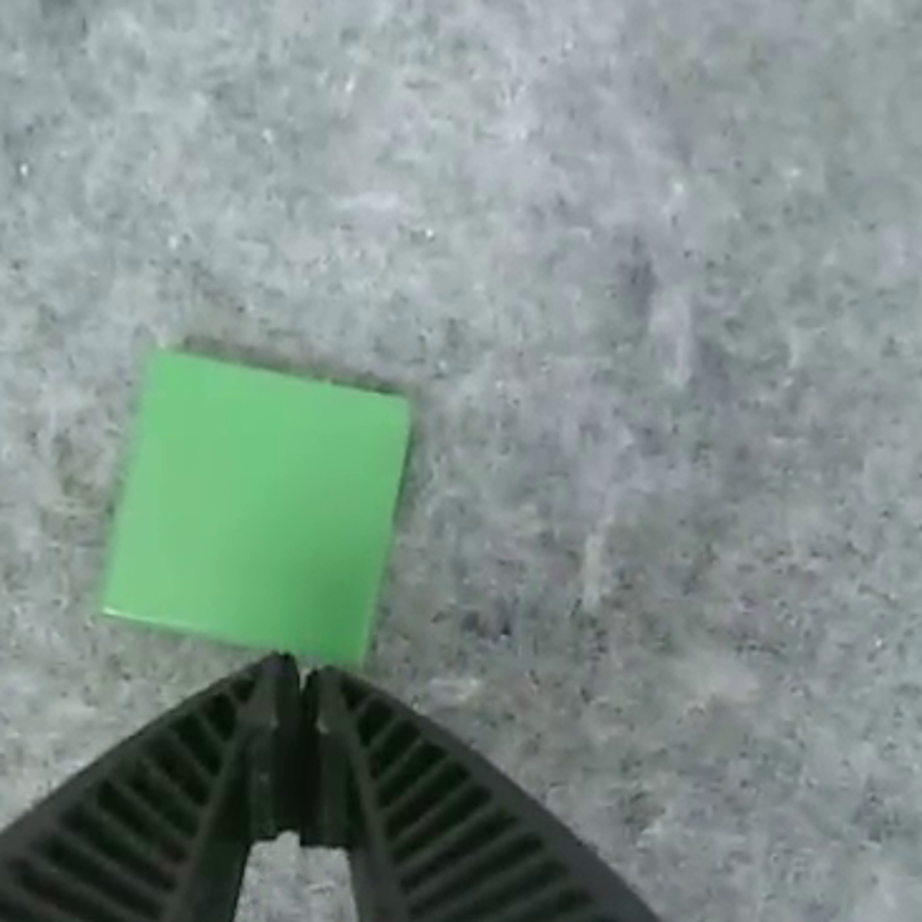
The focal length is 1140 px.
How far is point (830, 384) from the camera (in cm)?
16.5
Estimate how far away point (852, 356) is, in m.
0.166
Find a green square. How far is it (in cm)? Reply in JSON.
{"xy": [260, 510], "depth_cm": 15.0}
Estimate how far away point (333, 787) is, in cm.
11.6
